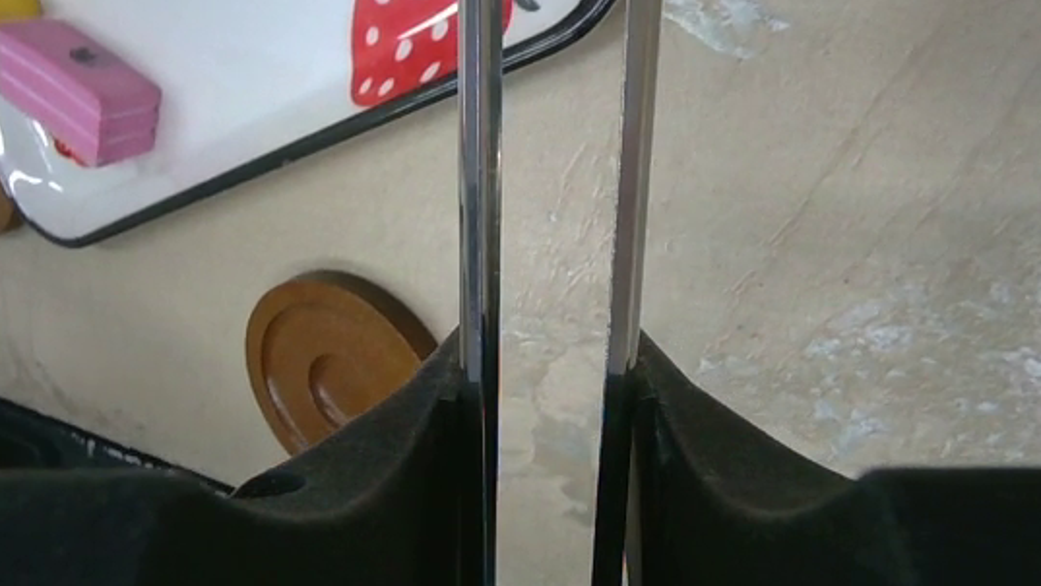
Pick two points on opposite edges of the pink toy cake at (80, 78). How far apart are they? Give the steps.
True size ~ 4.2 cm
Edge pixels: (44, 127), (104, 46)
Size in the image = sqrt((104 - 44)**2 + (127 - 46)**2) = 101 px
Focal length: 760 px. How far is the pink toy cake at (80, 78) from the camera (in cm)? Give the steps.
Depth = focal length * true size / size in the image = 760 * 4.2 / 101 = 31.6 cm
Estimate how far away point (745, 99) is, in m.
0.217
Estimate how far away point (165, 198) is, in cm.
32.1
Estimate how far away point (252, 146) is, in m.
0.298
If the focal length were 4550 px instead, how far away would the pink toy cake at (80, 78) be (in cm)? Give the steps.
Depth = focal length * true size / size in the image = 4550 * 4.2 / 101 = 189.2 cm
